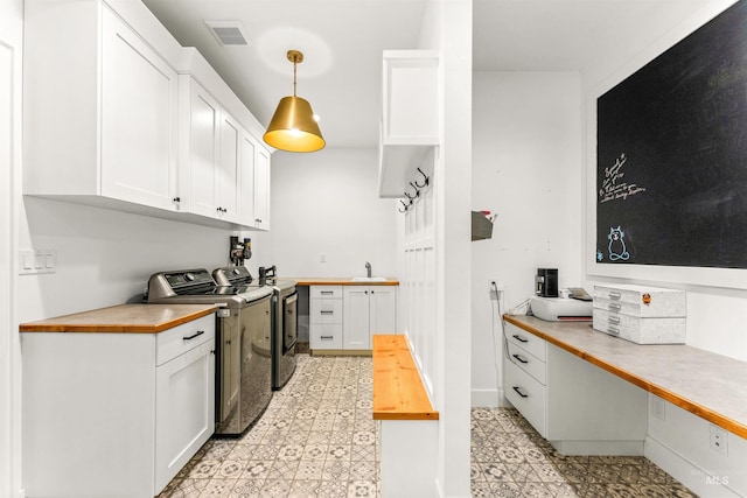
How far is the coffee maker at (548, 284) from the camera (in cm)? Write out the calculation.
Edge pixels: (546, 268), (546, 297)
Physical span ≈ 22.6 cm
Span in pixels = 297 − 268 = 29 px
Focal length ≈ 340 px
Depth = focal length × physical span / span in pixels = 340 × 22.6 / 29 = 265.0 cm
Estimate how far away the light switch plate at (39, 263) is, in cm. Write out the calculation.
Edge pixels: (18, 262), (56, 262)
Physical span ≈ 18.4 cm
Span in pixels = 56 − 18 = 38 px
Depth = focal length × physical span / span in pixels = 340 × 18.4 / 38 = 164.6 cm
